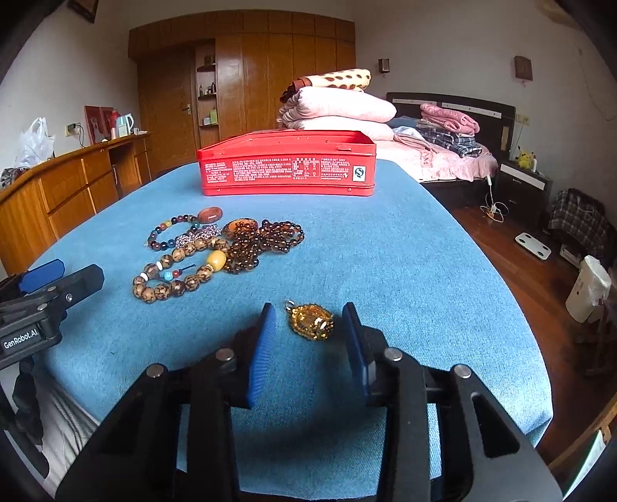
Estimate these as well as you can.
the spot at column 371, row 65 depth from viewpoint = 279.6 cm.
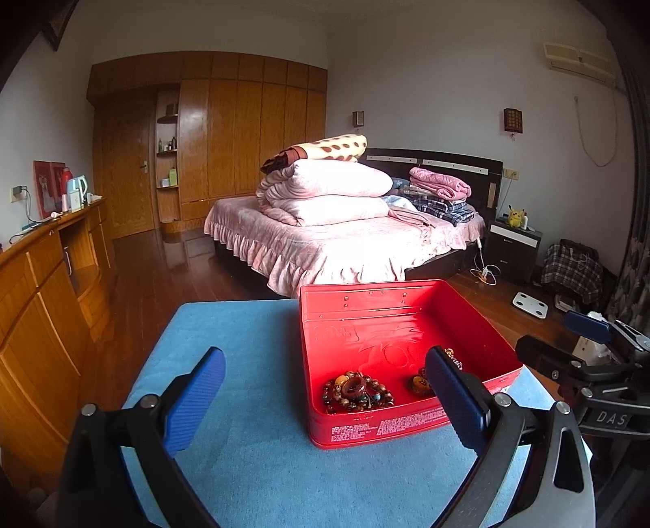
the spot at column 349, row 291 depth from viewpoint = 38.9 cm.
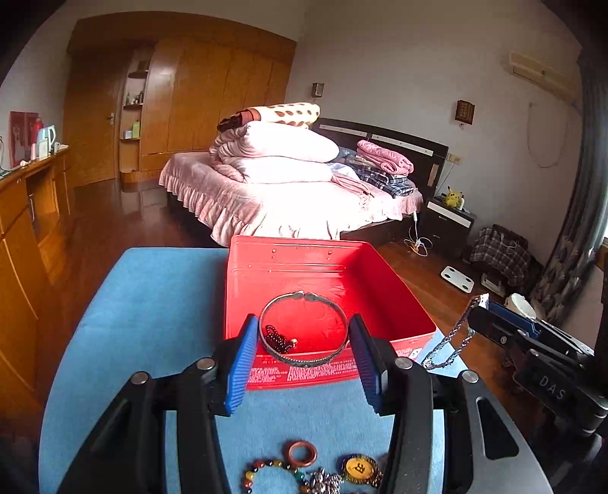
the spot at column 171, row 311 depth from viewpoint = 28.6 cm.
